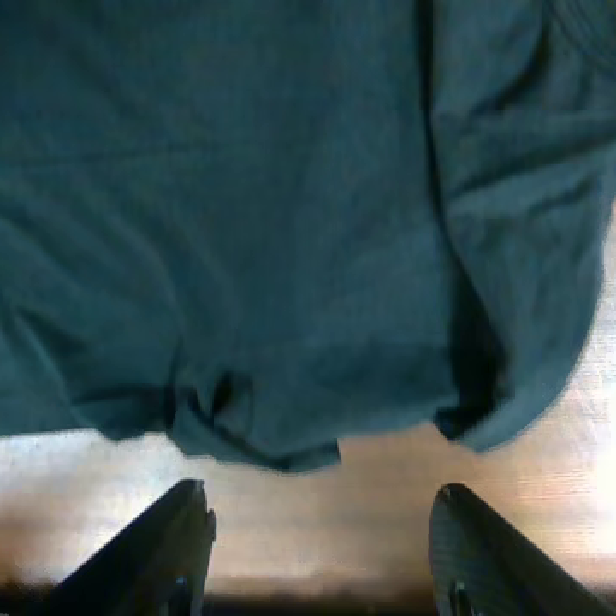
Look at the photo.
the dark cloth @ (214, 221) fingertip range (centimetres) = 20.2
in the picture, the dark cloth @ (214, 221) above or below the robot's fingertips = above
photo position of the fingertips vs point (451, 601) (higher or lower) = higher
